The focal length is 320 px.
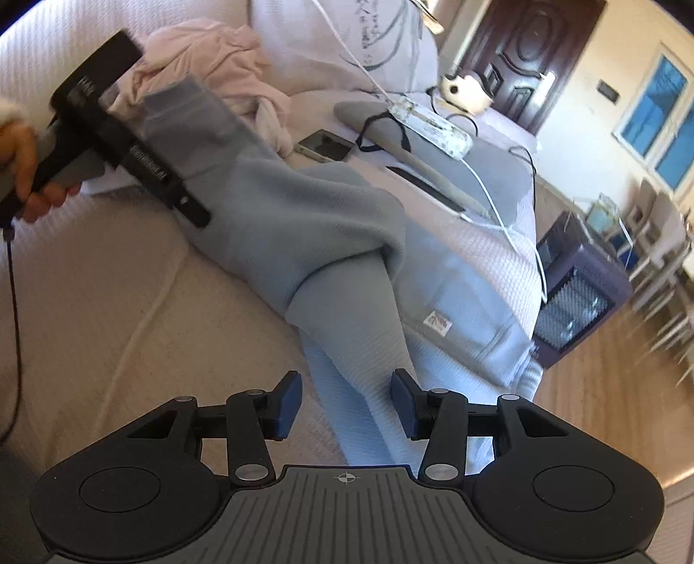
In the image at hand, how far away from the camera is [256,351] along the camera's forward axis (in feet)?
0.73

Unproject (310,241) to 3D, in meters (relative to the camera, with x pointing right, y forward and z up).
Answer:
(-0.026, 0.215, 0.038)

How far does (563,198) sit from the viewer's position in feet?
9.33

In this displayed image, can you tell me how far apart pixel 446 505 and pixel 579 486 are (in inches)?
1.09

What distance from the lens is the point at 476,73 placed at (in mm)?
1214

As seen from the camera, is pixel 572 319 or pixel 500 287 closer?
pixel 500 287

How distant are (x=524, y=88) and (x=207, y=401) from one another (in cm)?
389.0

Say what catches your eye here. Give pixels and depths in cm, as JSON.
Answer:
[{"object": "pink garment", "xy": [207, 56], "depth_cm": 25.9}, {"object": "bed", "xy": [108, 304], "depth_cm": 21.4}]

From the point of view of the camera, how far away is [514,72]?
8.332ft

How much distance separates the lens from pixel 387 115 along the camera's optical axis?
526mm

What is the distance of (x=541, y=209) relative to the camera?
7.345ft

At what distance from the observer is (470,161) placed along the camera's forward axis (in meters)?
0.49

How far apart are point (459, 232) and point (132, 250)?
1.242 ft

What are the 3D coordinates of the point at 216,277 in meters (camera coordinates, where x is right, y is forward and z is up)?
(-0.109, 0.252, 0.016)

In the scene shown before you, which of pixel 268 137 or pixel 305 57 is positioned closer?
pixel 268 137

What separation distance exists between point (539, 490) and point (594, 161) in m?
3.86

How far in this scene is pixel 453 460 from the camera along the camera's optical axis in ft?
0.19

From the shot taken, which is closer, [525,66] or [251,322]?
[251,322]
